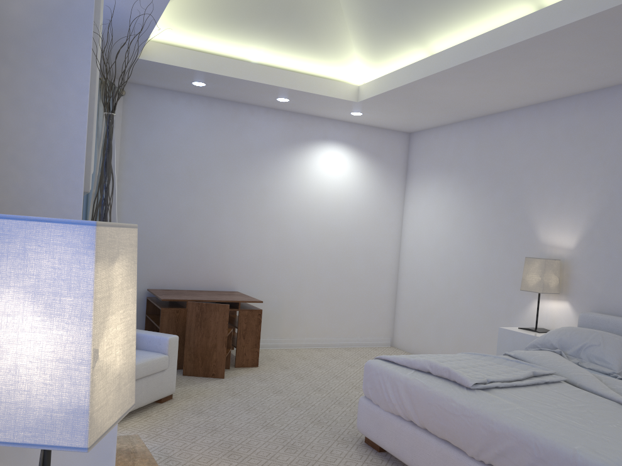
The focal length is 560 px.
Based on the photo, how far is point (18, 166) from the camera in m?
1.23

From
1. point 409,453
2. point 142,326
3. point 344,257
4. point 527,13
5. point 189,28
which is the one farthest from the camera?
point 344,257

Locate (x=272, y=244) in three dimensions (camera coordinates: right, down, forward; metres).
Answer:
(-0.40, 0.12, 5.83)

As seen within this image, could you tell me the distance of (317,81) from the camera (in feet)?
16.7

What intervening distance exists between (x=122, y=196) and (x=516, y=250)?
142 inches

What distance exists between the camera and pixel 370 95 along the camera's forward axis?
5.07 meters

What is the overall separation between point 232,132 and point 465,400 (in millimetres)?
3862

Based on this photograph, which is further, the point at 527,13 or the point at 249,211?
the point at 249,211

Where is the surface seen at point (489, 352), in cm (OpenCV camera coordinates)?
(165, 111, 510)

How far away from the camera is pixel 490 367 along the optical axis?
3128mm

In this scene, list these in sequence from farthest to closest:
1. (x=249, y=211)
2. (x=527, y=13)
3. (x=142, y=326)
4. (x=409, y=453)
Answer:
(x=249, y=211)
(x=142, y=326)
(x=527, y=13)
(x=409, y=453)

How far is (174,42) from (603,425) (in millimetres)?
4082

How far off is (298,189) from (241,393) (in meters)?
2.50

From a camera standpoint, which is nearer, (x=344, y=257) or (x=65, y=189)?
(x=65, y=189)

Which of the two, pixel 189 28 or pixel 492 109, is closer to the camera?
pixel 189 28

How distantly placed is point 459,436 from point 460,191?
3.54m

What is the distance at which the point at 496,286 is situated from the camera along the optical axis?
5092 millimetres

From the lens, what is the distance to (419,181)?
6296 mm

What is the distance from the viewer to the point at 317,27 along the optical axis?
15.6ft

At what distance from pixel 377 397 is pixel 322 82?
3.05 metres

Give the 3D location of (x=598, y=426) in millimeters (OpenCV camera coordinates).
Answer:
(1189, 800, 2275)

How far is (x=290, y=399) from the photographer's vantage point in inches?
160

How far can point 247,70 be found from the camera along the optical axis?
15.7 ft
